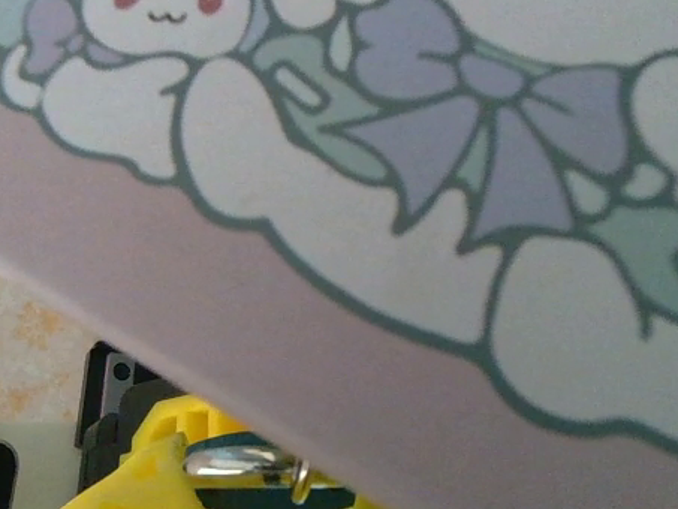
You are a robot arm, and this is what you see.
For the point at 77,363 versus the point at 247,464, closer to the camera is the point at 247,464.
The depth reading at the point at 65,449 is 169 millimeters.
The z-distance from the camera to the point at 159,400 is 150 millimeters.
